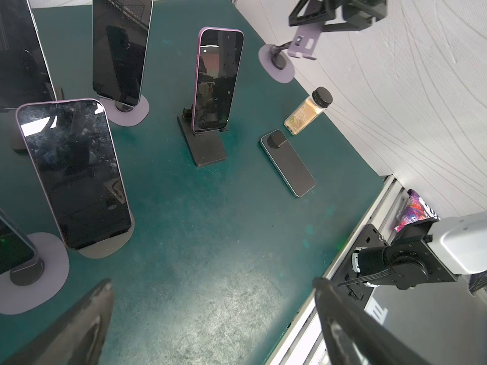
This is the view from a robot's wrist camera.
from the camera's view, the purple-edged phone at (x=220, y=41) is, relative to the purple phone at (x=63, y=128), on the right.
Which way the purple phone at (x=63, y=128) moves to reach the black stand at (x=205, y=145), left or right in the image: right.
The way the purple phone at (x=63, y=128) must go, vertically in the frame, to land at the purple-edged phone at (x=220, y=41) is up.
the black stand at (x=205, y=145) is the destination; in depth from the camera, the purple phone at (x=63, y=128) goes farther
